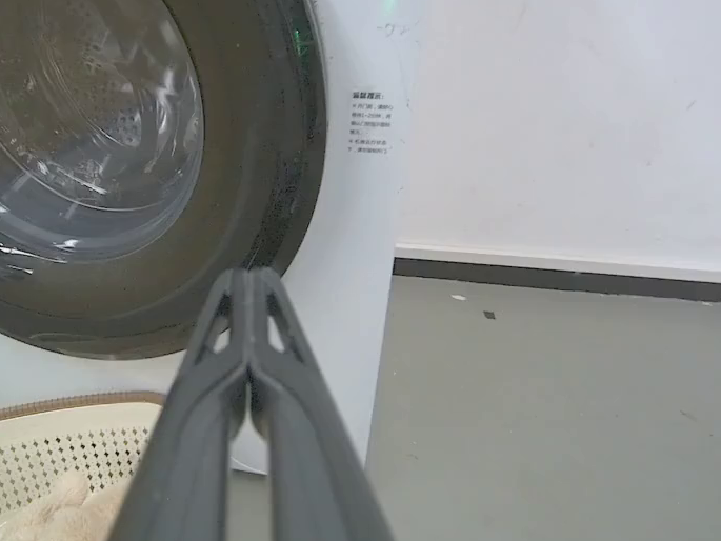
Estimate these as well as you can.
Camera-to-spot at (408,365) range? 87.3cm
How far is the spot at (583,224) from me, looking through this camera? 100.6cm
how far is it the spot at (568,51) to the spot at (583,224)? 30.3cm
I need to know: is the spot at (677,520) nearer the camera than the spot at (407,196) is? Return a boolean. true
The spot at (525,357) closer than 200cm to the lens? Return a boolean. true
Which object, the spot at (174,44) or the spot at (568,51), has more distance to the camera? the spot at (568,51)
